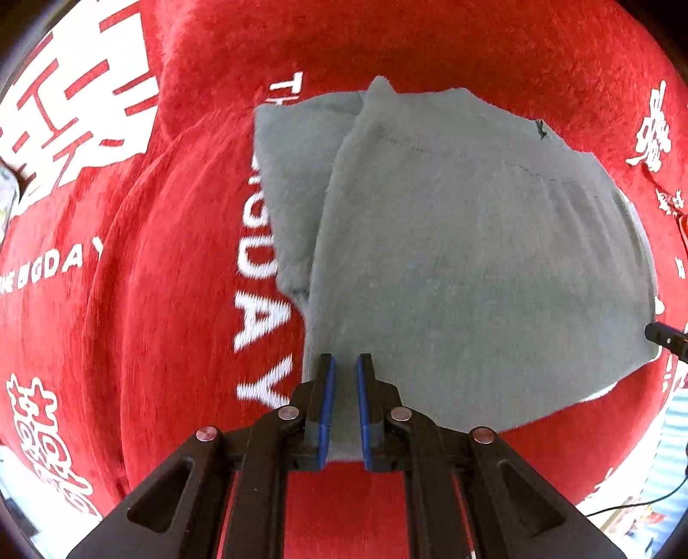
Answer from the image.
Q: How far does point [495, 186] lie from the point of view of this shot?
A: 14.7 centimeters.
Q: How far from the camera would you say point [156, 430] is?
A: 12.5 centimeters.
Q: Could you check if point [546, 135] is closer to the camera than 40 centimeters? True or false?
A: True.
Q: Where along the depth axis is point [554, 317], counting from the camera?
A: 12.9 centimeters.
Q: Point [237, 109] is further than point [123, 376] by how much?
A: 5.1 centimeters.
